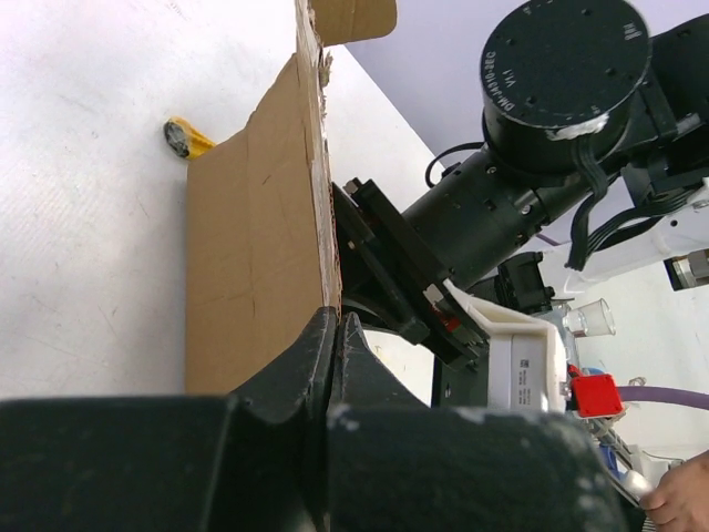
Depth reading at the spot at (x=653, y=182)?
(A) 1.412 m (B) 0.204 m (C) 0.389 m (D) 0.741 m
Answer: (B)
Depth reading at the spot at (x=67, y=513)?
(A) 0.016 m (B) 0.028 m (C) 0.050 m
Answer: (B)
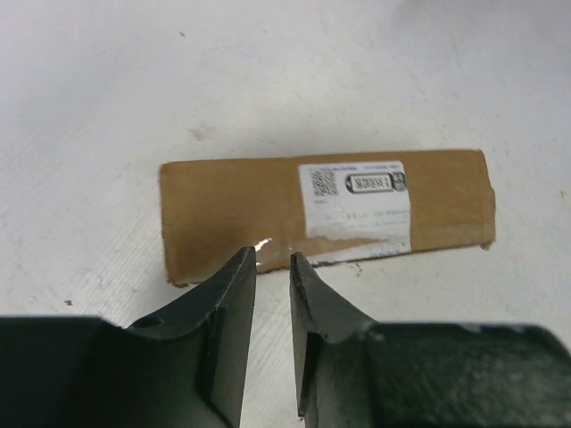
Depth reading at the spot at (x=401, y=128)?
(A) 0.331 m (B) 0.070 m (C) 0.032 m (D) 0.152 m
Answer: (A)
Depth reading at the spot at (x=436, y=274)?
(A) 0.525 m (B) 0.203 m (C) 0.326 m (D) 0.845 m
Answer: (C)
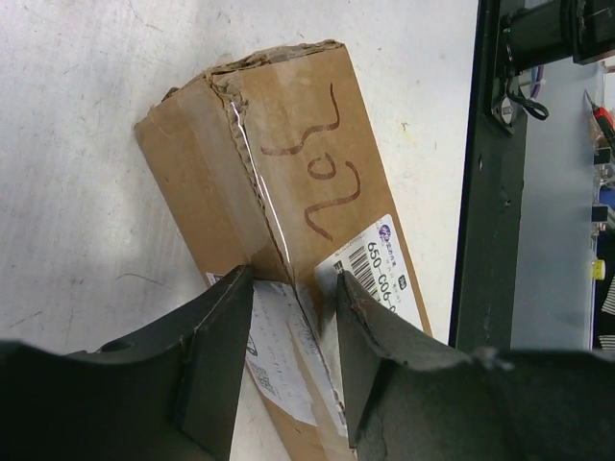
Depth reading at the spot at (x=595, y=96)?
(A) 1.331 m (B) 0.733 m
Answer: (B)
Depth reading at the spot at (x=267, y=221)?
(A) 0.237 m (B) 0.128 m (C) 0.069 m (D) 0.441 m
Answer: (B)
